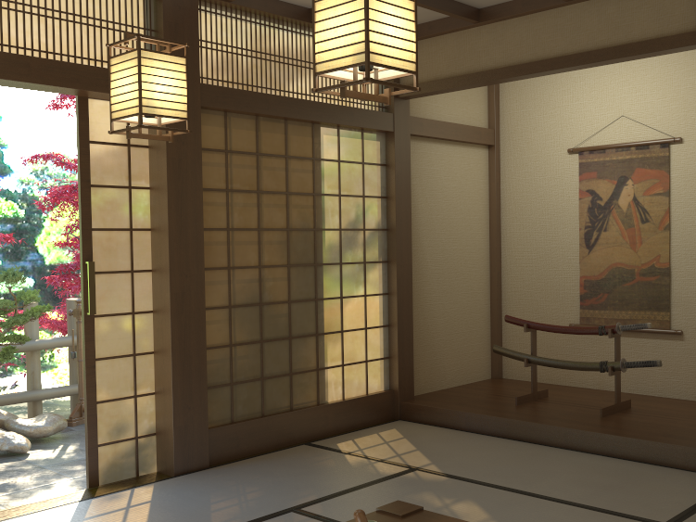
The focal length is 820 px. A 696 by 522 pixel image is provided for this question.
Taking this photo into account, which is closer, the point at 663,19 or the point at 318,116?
the point at 663,19

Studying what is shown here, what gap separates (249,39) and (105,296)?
1.93 metres

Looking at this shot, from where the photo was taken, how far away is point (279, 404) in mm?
5618

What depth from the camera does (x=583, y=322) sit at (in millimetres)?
6791

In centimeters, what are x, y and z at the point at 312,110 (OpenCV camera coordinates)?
(-24, -104, 572)

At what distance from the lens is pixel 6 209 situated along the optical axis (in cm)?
1048

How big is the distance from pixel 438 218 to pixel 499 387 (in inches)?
60.0

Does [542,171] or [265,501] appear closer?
[265,501]

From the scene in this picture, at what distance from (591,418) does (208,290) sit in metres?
2.75

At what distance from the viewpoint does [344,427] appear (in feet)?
19.7

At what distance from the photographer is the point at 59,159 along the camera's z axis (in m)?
8.49

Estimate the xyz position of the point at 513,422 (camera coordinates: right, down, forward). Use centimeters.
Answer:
(115, 112, 565)

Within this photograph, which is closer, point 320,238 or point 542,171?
point 320,238

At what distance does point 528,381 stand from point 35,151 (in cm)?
704

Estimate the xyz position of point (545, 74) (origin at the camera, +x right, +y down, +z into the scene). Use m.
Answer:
(1.33, -1.25, 5.53)

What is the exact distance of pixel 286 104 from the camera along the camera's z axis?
555 cm

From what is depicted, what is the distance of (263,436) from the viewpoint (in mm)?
5454

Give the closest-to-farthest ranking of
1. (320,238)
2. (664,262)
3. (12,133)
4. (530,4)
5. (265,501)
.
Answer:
(265,501) → (530,4) → (320,238) → (664,262) → (12,133)

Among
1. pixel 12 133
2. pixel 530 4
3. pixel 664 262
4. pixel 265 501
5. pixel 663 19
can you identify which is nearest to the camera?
pixel 265 501

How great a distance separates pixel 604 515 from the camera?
402cm

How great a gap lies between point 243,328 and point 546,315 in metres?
2.92

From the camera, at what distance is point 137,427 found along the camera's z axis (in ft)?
16.3

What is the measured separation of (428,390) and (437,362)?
26cm
